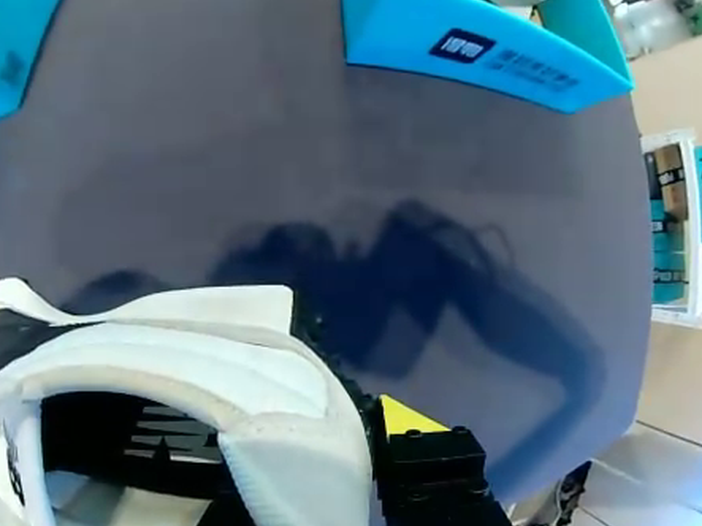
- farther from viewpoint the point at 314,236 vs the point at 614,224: The point at 614,224.
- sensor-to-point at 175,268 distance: 28.1 centimeters.
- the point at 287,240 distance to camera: 31.0 centimeters.
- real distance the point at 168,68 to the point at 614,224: 69.0 centimeters.
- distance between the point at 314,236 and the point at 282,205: 4.3 centimeters.
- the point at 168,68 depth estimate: 27.0 centimeters.
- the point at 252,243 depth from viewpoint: 30.1 centimeters.
